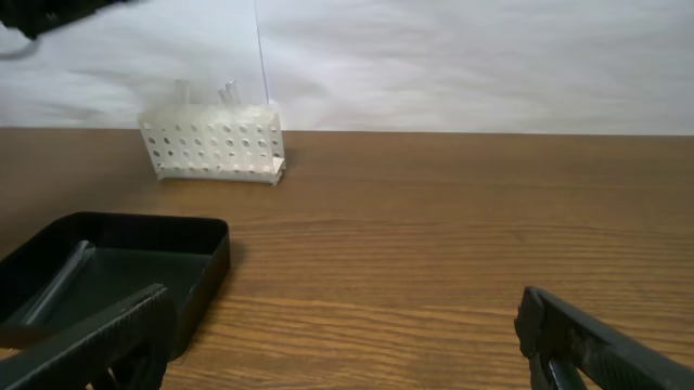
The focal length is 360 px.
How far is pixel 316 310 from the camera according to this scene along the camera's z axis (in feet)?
1.005

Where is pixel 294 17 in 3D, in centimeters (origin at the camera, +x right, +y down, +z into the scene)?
(-7.8, -27.5, 53.8)

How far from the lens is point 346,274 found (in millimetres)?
343

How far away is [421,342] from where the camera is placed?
0.277 metres

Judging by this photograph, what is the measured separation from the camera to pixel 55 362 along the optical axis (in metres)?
0.063

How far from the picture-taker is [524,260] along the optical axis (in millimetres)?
352

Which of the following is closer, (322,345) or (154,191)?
(322,345)

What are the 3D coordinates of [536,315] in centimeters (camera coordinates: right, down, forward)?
(4.8, 3.0, 8.9)

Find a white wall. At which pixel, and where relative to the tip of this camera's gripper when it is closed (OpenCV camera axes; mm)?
[455,54], offset (170, -253, 447)

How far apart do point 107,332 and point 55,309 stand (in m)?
0.319

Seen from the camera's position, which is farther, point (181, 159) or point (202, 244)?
point (181, 159)

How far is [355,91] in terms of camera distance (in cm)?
59.1

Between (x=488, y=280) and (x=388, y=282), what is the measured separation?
0.093 meters

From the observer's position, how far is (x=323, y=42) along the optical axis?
55.4cm

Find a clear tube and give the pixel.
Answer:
(64,281)

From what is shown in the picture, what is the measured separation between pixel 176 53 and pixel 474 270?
0.566m

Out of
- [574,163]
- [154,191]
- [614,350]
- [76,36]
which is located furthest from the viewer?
[76,36]

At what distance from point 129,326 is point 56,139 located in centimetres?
74.9

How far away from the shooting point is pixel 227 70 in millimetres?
593
